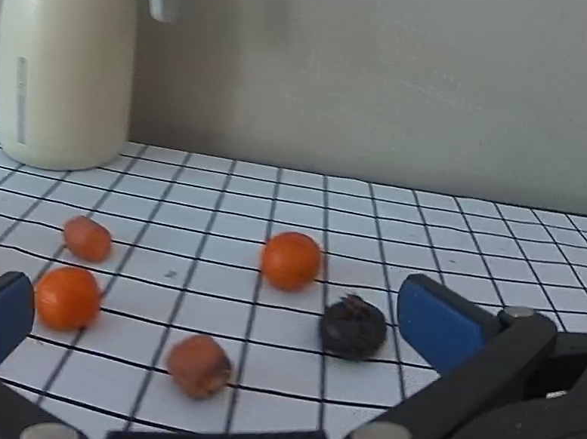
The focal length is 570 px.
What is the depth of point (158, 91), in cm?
63.1
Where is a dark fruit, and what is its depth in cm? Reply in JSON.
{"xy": [352, 328], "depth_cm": 31.8}
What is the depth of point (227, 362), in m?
0.280
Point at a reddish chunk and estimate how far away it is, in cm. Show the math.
Pixel: (88, 239)
Opposite edges: (63, 226), (110, 254)
Apparent size = √((110 − 63)² + (254 − 226)²) = 55 px
Actual size ≈ 3.9 cm
Distance from the camera = focal length × actual size / apparent size = 570 × 3.9 / 55 = 40.4 cm
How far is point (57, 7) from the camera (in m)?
0.472
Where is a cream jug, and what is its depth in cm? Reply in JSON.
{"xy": [68, 25], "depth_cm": 47.7}
